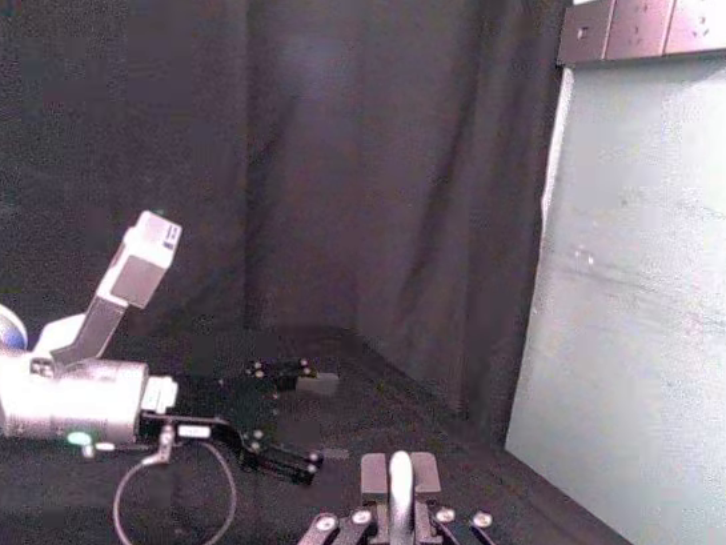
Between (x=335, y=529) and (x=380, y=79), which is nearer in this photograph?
(x=335, y=529)

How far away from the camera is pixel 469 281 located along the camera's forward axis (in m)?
0.908

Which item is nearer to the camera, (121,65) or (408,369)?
(121,65)

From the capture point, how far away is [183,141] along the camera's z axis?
0.731m

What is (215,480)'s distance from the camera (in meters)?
0.483

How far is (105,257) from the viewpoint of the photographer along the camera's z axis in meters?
0.744

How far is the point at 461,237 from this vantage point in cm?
88.8

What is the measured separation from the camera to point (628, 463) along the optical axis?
2.551ft

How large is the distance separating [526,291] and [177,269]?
56.2cm

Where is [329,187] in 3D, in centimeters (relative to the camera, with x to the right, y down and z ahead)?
(-5.2, -13.4, 82.7)

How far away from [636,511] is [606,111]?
59.6 cm

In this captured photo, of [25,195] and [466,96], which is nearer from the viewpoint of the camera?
[25,195]

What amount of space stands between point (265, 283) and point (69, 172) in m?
0.318

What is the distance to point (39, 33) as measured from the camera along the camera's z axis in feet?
2.100

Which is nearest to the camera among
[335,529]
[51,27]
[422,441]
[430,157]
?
[335,529]

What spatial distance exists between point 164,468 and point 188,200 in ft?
1.317

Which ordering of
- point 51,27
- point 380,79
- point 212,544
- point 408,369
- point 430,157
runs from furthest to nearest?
point 408,369, point 430,157, point 380,79, point 51,27, point 212,544

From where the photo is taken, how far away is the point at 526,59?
2.670 feet

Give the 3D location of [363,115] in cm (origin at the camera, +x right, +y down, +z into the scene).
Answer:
(0.0, -24.1, 80.3)

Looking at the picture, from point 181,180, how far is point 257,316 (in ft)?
0.819

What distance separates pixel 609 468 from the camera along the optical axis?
0.803 metres

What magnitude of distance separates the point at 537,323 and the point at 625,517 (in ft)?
1.059

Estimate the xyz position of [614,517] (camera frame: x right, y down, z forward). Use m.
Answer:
(0.386, 0.376, 0.797)
